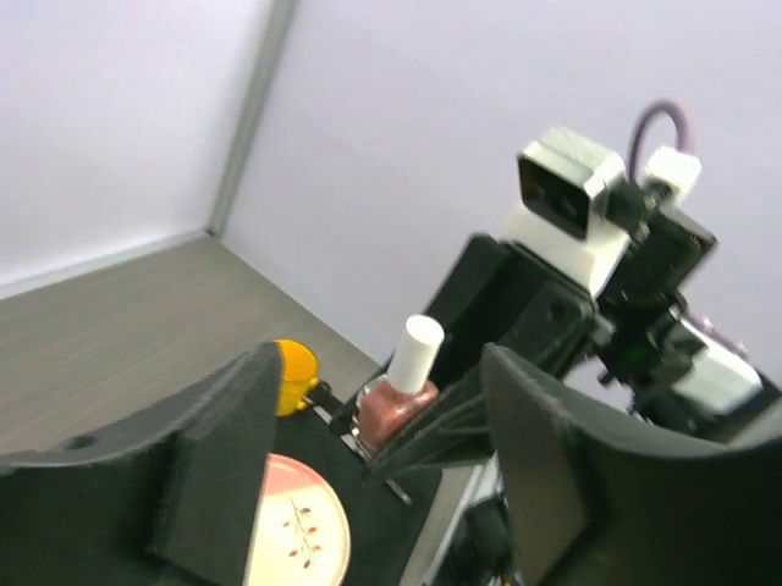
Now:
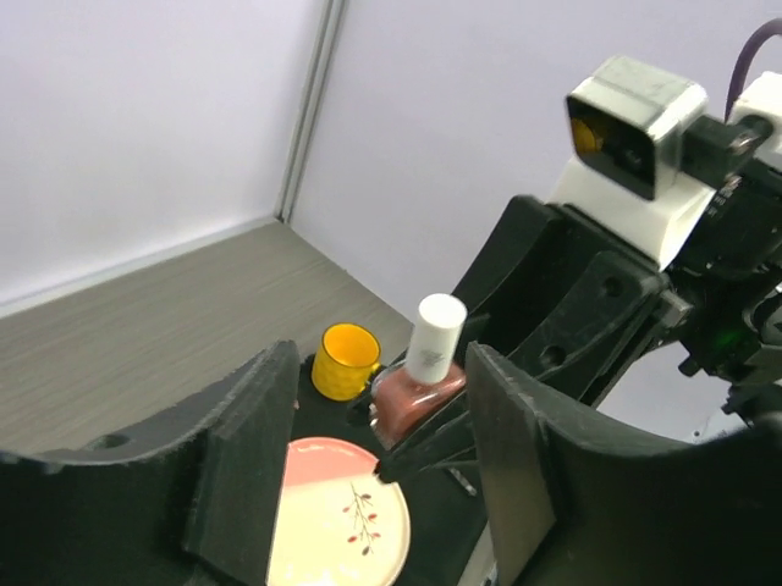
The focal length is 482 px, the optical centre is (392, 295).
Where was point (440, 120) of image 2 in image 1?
[377, 146]
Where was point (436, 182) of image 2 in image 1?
[372, 204]
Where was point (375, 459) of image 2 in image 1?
[315, 473]
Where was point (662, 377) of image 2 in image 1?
[575, 389]
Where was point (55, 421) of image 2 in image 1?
out of view
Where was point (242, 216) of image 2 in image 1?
[171, 230]
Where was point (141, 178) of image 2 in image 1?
[66, 186]
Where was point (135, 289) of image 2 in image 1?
[54, 303]
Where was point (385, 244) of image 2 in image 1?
[319, 263]
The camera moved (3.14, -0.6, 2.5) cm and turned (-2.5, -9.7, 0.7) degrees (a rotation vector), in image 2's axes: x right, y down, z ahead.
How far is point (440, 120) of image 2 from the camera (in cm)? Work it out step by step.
Same point in image 1: (377, 146)
Lens distortion: small
With the camera's turn undone = (377, 146) rotated by (2.5, 9.7, -0.7) degrees = (457, 121)
Disparity in x = 457 − 440 = 17 px
Pixels from centre = 457 − 392 = 65 px
Depth = (focal length × move right − pixels from centre × move ahead) ÷ disparity = (482 × 3.14 − 65 × 2.5) ÷ 17 = (1513.48 − 162.5) ÷ 17 = 1350.98 ÷ 17 = 79.5 cm
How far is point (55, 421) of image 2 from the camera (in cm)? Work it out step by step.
Same point in image 1: out of view, so can't triangulate
Depth by eye ≈ 56.7 cm
